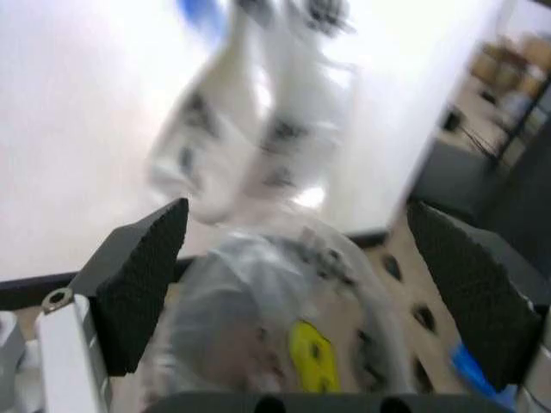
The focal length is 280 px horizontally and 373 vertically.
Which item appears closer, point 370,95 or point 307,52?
point 307,52

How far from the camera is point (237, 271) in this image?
1.045ft

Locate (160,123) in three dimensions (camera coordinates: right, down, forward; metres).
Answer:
(-0.164, -0.092, 0.405)

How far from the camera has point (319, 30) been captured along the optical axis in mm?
375

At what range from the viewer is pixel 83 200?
0.42 meters

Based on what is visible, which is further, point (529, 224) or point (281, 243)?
point (529, 224)

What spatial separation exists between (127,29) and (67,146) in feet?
0.48

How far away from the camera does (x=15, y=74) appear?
0.32 meters

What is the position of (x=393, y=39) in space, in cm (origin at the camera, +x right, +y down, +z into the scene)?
(21.0, -22.0, 48.2)

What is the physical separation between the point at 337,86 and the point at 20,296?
0.57 m

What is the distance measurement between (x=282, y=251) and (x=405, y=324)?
48.4 cm

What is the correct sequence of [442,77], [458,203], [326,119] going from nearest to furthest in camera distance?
[326,119] < [442,77] < [458,203]

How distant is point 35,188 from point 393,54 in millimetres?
589

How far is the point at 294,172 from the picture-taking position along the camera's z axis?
0.47 meters

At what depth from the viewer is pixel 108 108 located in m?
0.37

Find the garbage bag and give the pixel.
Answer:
(293, 336)

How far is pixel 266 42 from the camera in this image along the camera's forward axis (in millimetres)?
311

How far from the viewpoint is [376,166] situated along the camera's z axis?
2.078 feet
